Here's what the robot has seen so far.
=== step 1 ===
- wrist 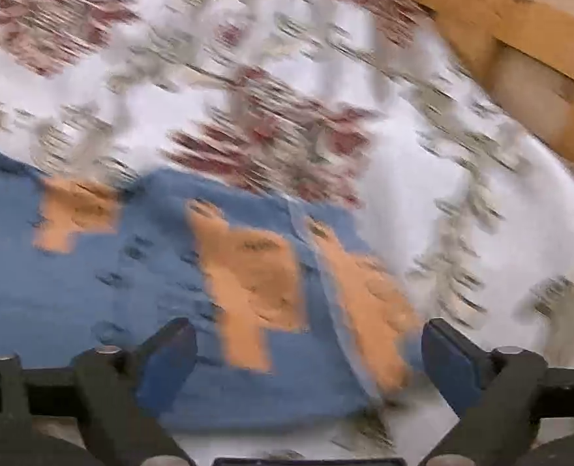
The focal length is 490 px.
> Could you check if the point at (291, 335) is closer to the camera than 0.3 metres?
yes
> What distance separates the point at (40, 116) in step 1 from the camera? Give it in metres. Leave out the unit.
0.316
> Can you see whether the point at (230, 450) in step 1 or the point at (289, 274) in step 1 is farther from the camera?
point at (289, 274) in step 1
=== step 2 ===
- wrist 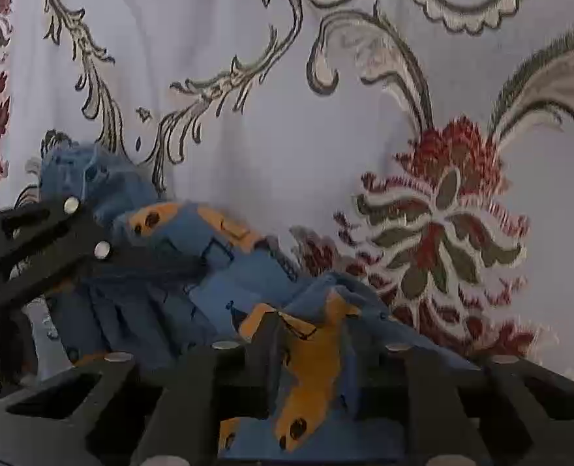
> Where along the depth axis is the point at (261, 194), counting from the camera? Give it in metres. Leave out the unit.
0.229
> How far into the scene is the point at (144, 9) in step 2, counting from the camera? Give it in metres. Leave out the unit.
0.260
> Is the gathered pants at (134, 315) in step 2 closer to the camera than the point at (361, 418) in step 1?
no
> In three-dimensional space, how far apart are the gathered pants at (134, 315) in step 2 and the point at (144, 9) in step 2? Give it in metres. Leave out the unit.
0.176
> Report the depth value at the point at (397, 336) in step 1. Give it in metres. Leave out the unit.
0.194
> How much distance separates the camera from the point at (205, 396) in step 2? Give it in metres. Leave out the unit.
0.078
